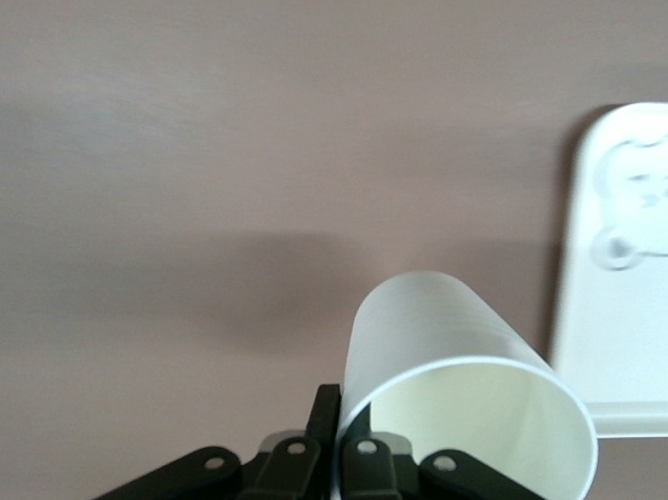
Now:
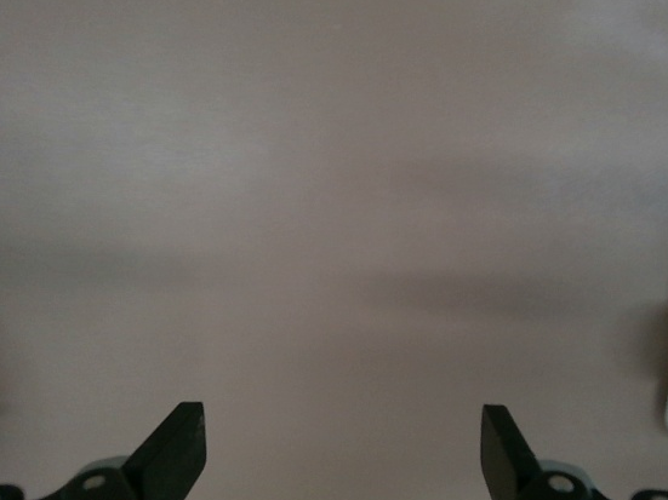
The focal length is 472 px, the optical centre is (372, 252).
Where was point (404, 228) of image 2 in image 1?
[153, 144]
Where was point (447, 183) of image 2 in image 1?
[209, 76]
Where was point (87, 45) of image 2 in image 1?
out of view
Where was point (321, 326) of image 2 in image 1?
[55, 285]
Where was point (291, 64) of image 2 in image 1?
out of view
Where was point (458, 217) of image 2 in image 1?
[230, 126]
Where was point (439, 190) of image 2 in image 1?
[197, 87]
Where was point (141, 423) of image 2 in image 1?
out of view
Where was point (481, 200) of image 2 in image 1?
[262, 101]
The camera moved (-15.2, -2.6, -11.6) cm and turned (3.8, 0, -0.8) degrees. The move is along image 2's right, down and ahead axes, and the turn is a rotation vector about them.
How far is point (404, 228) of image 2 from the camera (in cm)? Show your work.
In image 1: (153, 144)
Lens distortion: small
Corrected for the turn = (153, 144) rotated by (-3.8, 0, 0.8) degrees = (157, 174)
Shift in x = 157 − 404 = -247 px
Pixels from centre = 157 − 372 = -215 px
Depth = (focal length × move right − pixels from centre × move ahead) / shift = (472 × (-15.2) − (-215) × (-11.6)) / (-247) = (-7174.4 − 2494) / (-247) = -9668.4 / (-247) = 39.1 cm
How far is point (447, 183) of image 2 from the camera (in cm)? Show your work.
In image 1: (209, 76)
Lens distortion: small
Corrected for the turn = (209, 76) rotated by (-3.8, 0, 0.8) degrees = (215, 109)
Shift in x = 215 − 447 = -232 px
Pixels from centre = 215 − 372 = -157 px
Depth = (focal length × move right − pixels from centre × move ahead) / shift = (472 × (-15.2) − (-157) × (-11.6)) / (-232) = (-7174.4 − 1821.2) / (-232) = -8995.6 / (-232) = 38.8 cm
